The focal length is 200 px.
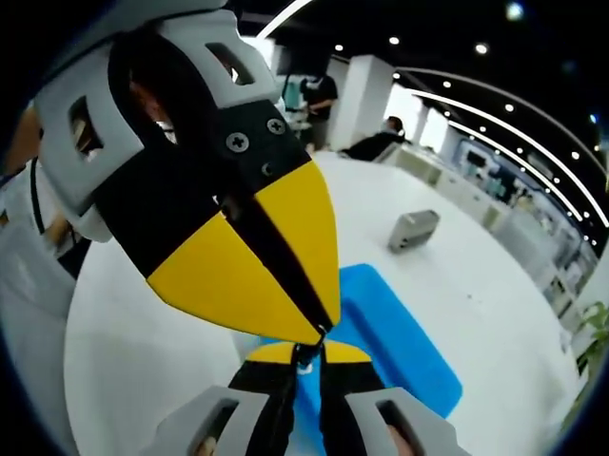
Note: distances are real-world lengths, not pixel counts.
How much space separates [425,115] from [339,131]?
284.0 cm

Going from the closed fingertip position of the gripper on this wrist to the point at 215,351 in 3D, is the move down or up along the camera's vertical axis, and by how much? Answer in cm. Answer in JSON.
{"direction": "down", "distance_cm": 4.3}

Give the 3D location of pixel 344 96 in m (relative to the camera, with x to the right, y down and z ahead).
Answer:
(0.716, -2.771, 3.095)

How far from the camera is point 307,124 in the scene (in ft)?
6.273

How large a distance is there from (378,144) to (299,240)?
5.800 feet

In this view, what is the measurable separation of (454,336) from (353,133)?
3782mm

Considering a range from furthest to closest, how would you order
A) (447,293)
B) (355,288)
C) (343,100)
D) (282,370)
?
(343,100), (447,293), (355,288), (282,370)

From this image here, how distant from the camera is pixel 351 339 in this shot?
188mm

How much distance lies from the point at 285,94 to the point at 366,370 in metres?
1.792

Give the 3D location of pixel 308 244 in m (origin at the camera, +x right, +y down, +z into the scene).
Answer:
(0.000, 0.001, 0.063)

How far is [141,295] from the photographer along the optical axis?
0.168 m

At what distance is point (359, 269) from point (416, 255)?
8.19 inches

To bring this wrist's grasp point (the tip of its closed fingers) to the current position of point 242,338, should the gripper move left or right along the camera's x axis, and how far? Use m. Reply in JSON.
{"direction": "left", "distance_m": 0.068}

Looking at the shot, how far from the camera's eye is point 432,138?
4106 millimetres

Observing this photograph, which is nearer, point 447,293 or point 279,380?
point 279,380

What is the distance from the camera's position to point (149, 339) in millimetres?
136

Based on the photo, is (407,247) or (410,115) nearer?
(407,247)

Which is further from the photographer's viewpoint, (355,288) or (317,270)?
(355,288)

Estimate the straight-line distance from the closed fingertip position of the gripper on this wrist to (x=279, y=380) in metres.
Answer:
0.065

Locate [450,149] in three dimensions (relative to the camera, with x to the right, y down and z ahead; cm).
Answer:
(384.4, -243.9, 398.3)

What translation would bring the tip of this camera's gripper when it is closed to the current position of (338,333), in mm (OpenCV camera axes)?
(28, 37, 67)

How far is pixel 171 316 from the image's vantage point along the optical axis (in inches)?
6.50

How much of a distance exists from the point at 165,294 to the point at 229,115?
0.051 meters

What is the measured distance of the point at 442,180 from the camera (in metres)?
2.095

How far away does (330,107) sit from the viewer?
1.959m

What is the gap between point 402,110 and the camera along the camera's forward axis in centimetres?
372.1

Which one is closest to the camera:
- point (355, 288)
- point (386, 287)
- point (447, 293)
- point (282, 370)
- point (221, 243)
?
point (221, 243)
